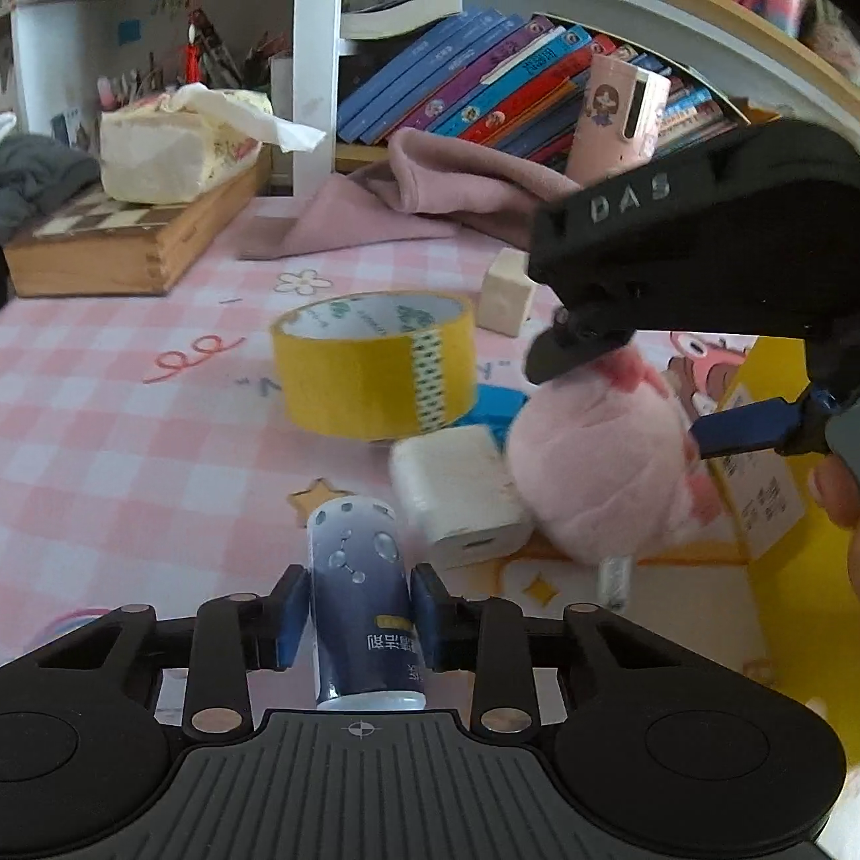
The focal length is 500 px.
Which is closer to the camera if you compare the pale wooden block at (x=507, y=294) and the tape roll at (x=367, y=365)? The tape roll.
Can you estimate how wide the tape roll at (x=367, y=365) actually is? 8.2 cm.
